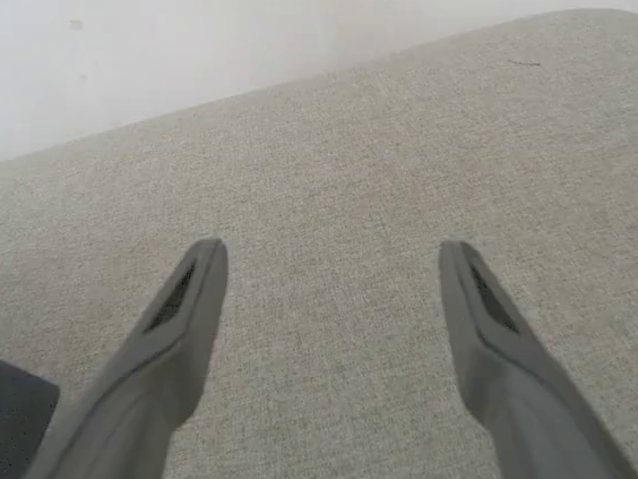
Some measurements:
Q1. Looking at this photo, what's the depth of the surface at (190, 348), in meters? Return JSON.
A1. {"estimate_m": 0.087}

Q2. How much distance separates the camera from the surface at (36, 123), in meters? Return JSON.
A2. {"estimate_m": 0.538}

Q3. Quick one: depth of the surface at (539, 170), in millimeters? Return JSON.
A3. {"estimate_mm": 270}

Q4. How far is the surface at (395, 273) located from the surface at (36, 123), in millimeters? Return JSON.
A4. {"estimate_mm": 447}

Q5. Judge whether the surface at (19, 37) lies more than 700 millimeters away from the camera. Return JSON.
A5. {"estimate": false}

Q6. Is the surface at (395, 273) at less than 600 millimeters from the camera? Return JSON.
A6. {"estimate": true}

